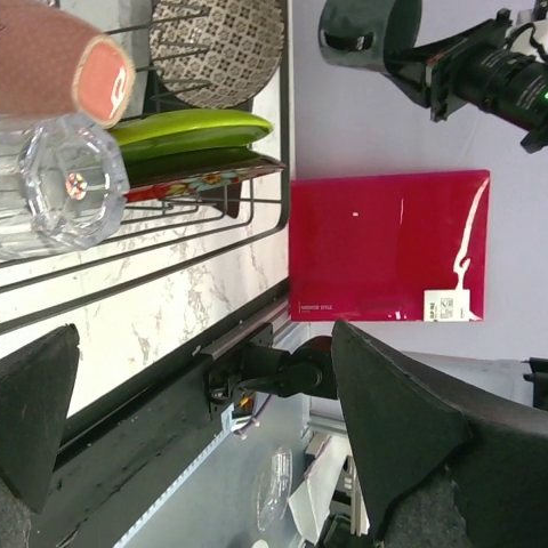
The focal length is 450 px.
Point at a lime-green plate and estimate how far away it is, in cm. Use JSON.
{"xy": [191, 130], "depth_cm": 27.5}
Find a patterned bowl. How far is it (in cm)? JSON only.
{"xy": [216, 57], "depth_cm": 38.2}
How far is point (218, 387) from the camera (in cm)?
57.0
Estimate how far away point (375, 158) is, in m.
0.765
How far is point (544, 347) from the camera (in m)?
0.720
